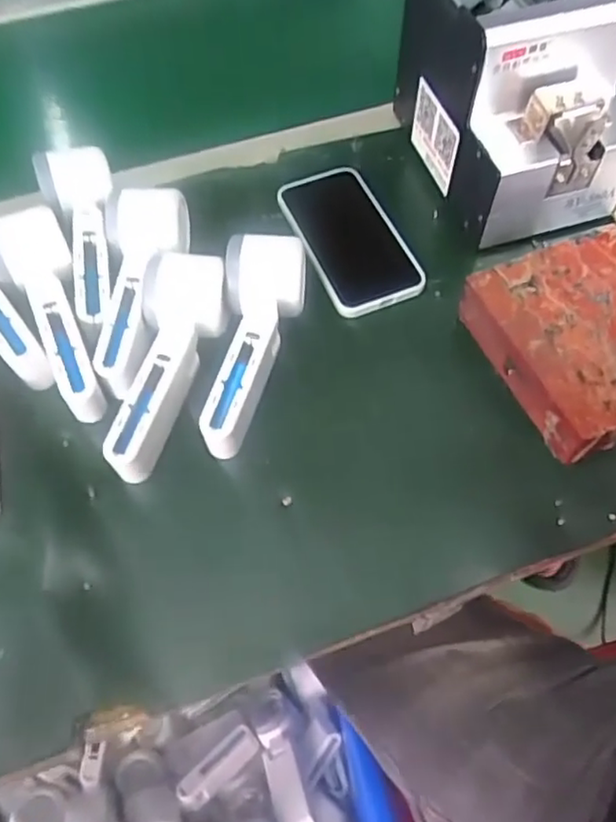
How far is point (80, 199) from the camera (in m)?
0.441
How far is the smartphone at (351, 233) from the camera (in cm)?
50.7
